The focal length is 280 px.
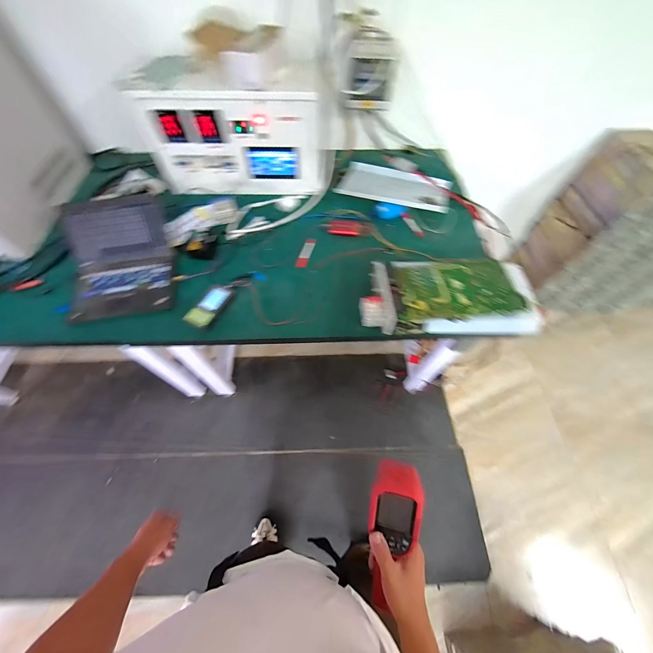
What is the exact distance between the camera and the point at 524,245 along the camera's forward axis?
68.25 inches

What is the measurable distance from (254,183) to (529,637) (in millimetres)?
1973

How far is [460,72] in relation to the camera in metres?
1.784

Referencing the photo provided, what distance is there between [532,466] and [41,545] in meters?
2.319

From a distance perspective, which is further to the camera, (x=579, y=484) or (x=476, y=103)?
(x=476, y=103)

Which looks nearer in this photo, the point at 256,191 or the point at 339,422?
the point at 256,191

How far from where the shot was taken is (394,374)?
5.321 feet

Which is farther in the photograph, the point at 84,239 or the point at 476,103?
the point at 476,103

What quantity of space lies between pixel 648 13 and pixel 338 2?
62.31 inches

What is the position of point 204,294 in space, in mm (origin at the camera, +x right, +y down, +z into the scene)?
(-394, -103, 902)

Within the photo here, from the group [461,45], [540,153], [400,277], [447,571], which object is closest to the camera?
[400,277]

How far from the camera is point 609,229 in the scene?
1322 mm

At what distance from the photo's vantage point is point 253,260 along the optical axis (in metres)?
0.975

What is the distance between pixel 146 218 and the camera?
3.040 feet

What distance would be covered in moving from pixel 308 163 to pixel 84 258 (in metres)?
0.844

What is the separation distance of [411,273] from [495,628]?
4.566 ft

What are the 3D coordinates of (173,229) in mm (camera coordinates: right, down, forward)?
(-570, -361, 1044)

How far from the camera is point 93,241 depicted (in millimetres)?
923

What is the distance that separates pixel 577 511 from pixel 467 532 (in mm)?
526

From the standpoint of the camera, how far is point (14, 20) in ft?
3.357

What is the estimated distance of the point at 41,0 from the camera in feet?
3.401

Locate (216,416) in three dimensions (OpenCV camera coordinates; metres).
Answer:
(-0.607, 0.492, 1.536)

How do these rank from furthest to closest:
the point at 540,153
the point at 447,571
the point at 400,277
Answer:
1. the point at 540,153
2. the point at 447,571
3. the point at 400,277
